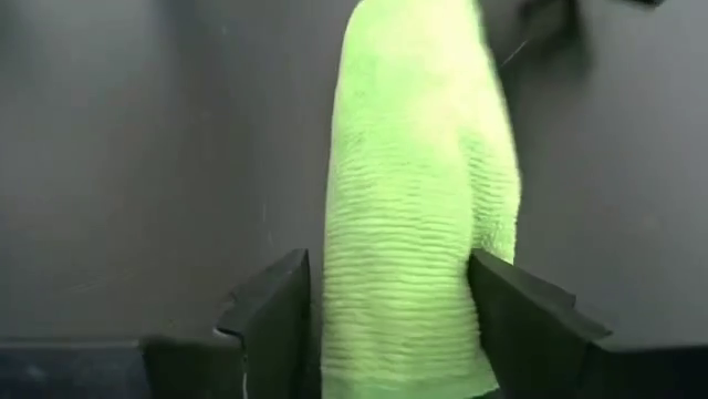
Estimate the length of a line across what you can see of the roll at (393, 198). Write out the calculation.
Real span ≈ 6.1 cm
Edge pixels: (326, 197), (519, 202)
Span in the image = √((519 - 326)² + (202 - 197)²) = 193 px
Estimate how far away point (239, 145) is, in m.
0.150
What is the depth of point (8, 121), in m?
0.148
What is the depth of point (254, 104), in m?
0.159
